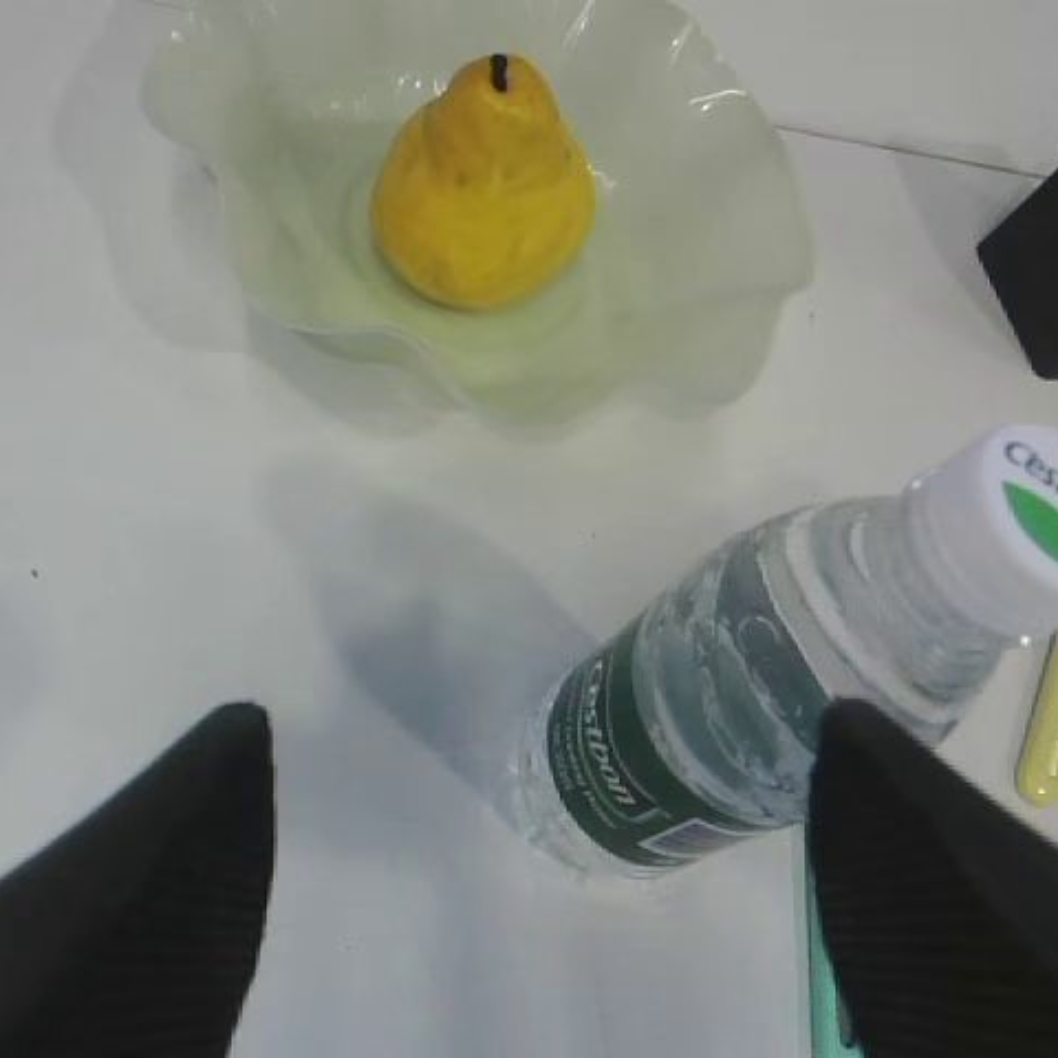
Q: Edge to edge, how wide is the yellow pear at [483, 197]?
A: I'd put it at 7cm.
